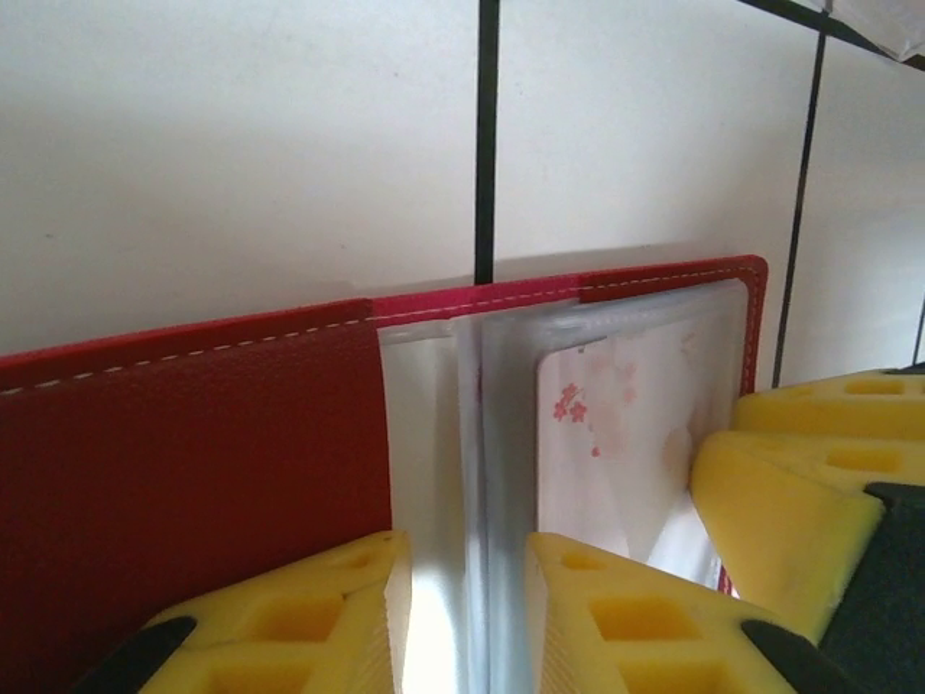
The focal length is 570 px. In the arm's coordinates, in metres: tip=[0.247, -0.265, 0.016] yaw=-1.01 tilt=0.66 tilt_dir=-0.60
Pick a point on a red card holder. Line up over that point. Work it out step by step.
Red card holder: at (181, 461)
Where the gripper would land: (459, 552)
Offset right in the picture ≈ -0.040 m
Offset up in the picture ≈ 0.026 m
Picture right, in the arm's axes = (cos(yaw), sin(yaw)) = (cos(-1.01), sin(-1.01)) = (0.532, -0.847)
Picture up, in the arm's axes = (-sin(yaw), cos(yaw)) = (0.847, 0.532)
Move = offset right * picture right + offset up * picture up = -0.040 * (0.532, -0.847) + 0.026 * (0.847, 0.532) = (0.001, 0.048) m
Goal = tip + move = (0.247, -0.265) + (0.001, 0.048) = (0.248, -0.217) m
Distance to move = sqrt(0.001^2 + 0.048^2) = 0.048 m
Already lined up (within 0.02 m)? 0.048 >= 0.02, so no
